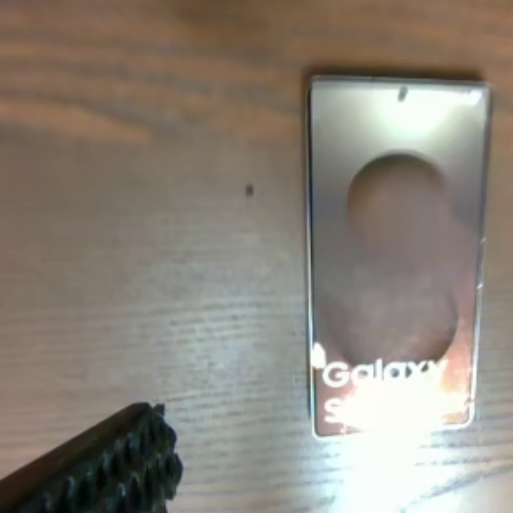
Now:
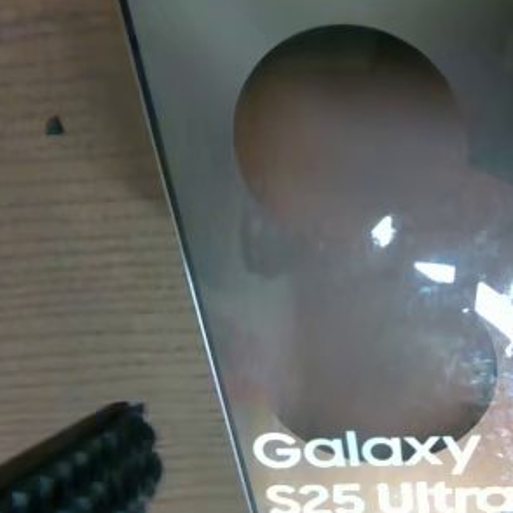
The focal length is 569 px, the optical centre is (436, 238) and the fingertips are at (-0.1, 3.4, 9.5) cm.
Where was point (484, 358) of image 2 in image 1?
[452, 314]
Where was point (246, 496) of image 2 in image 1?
[312, 409]
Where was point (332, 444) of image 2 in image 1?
[367, 368]
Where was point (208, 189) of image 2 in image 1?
[328, 224]
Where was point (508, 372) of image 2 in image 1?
[463, 321]
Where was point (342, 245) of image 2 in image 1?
[389, 252]
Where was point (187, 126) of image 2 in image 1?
[325, 194]
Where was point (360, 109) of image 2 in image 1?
[405, 189]
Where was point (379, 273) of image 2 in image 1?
[405, 268]
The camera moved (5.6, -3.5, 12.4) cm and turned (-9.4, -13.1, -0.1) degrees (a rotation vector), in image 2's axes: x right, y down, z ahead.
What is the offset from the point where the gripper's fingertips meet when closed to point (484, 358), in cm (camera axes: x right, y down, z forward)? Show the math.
Match in image 1: (452, 314)
Lens distortion: small
With the camera's turn undone = (452, 314) rotated by (9.4, 13.1, 0.1) degrees = (585, 221)
Shift in y = 221 - 358 = -137 px
Pixels from centre = 221 - 238 = -17 px
Depth = (focal length · move down - pixels from centre · move ahead) / shift = (569 · (-3.5) - (-17) · 12.4) / (-137) = (-1991.5 - (-210.8)) / (-137) = -1780.7 / (-137) = 13.0 cm
Right of the camera = (x - centre x) · depth / focal length = (484 - 436) · 13.0 / 569 = 1.1 cm
Down from the camera = (y - centre y) · depth / focal length = (358 - 238) · 13.0 / 569 = 2.7 cm
Offset = (right, down, depth) - fingertips = (1.1, 2.7, 13.0) - (-0.1, 3.4, 9.5) = (1.2, -0.7, 3.5) cm
If I closed now, would that point be between the fingertips? no
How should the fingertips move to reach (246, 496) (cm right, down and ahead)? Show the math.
Match in image 1: (312, 409)
Lens distortion: small
With the camera's turn undone = (312, 409) rotated by (9.4, 13.1, 0.1) degrees = (446, 308)
Shift in x = 446 - 246 = 200 px
Pixels from centre = 446 - 436 = 10 px
Depth = (focal length · move right - pixels from centre · move ahead) / shift = (569 · 5.6 - 10 · 12.4) / 200 = (3186.4 - 124) / 200 = 3062.4 / 200 = 15.3 cm
Right of the camera = (x - centre x) · depth / focal length = (246 - 436) · 15.3 / 569 = -5.1 cm
Down from the camera = (y - centre y) · depth / focal length = (496 - 238) · 15.3 / 569 = 6.9 cm
Offset = (right, down, depth) - fingertips = (-5.1, 6.9, 15.3) - (-0.1, 3.4, 9.5) = (-5.0, 3.5, 5.8) cm
If I closed now, would that point be between the fingertips? no
